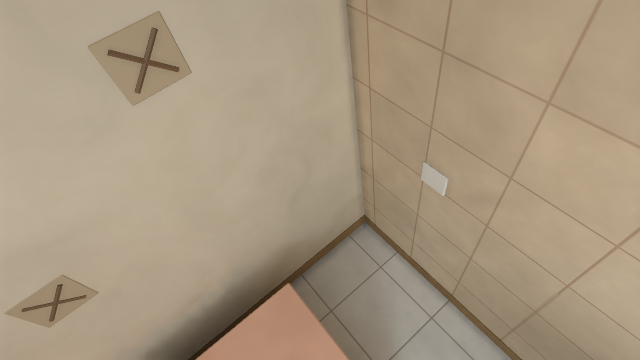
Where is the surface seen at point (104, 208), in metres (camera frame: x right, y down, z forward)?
(-0.642, 0.085, 1.055)

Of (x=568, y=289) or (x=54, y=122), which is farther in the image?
(x=568, y=289)

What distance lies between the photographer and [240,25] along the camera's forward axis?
984 mm

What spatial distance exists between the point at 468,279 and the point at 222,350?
45.88 inches

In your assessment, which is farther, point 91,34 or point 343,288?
point 343,288

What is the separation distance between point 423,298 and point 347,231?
23.62 inches

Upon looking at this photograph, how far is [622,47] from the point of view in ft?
2.08

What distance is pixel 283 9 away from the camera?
3.412 feet

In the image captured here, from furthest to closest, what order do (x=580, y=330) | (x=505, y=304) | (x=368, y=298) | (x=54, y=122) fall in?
(x=368, y=298) > (x=505, y=304) > (x=580, y=330) > (x=54, y=122)

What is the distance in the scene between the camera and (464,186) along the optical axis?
1260 millimetres

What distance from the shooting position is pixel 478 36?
0.85 meters

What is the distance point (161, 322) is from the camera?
1587mm

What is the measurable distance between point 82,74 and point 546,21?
1.00 metres

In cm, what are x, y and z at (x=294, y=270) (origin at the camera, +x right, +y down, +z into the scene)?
(-15.4, 54.8, 214.5)

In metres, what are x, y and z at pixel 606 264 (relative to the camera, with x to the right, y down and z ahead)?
(0.775, 0.229, 0.958)

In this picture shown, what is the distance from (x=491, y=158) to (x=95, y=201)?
117.2cm

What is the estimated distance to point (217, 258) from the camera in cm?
156.9

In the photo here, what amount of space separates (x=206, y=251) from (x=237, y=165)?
436 millimetres

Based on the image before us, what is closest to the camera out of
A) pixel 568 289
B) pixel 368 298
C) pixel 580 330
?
pixel 568 289

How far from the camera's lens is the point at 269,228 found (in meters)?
1.69

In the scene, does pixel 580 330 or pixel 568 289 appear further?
pixel 580 330

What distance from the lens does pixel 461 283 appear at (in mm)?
1762

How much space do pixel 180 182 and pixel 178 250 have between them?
0.34m
